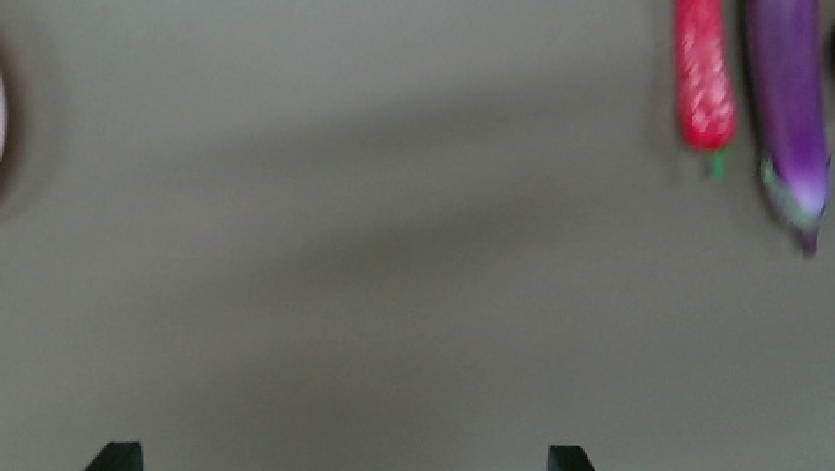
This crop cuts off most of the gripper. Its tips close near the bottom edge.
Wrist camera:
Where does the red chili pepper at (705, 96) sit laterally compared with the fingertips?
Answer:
208 millimeters right
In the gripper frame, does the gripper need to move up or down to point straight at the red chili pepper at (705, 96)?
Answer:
up
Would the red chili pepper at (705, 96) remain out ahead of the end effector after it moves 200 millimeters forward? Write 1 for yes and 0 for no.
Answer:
1
